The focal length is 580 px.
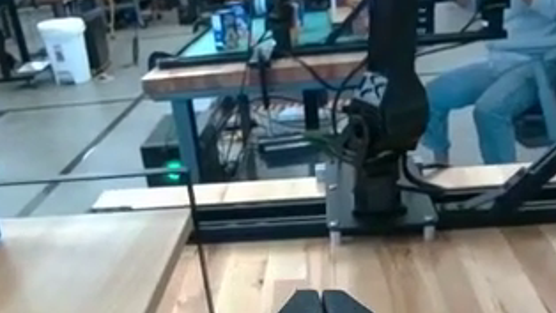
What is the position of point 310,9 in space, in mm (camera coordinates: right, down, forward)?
(115, -510, 2085)

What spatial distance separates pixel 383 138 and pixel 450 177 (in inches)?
8.34

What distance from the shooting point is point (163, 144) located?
2.267 metres

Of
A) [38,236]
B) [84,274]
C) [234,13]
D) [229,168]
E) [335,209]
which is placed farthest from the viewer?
[229,168]

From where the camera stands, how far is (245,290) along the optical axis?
0.589 meters

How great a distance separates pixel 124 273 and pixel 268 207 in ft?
1.262

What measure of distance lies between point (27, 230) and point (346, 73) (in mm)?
1346

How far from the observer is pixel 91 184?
3184 millimetres

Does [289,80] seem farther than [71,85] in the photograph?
No

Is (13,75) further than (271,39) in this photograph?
Yes

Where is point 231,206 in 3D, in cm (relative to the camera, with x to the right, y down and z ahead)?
(-6.2, 6.6, 75.1)

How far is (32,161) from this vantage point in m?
3.662

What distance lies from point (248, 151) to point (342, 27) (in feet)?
3.385

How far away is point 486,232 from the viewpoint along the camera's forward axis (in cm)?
65.2

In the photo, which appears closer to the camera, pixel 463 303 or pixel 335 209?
pixel 463 303

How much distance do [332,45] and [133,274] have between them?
1506mm

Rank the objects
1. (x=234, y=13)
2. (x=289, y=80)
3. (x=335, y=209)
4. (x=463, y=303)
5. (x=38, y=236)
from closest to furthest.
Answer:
1. (x=38, y=236)
2. (x=463, y=303)
3. (x=335, y=209)
4. (x=289, y=80)
5. (x=234, y=13)

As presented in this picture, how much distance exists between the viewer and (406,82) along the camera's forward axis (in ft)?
2.031

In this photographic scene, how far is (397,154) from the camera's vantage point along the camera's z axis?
2.157 feet

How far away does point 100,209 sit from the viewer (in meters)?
0.807

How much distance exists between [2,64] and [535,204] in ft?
19.293

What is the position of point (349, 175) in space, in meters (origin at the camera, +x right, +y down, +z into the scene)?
(0.097, 0.028, 0.780)

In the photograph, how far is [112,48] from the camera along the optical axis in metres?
5.792
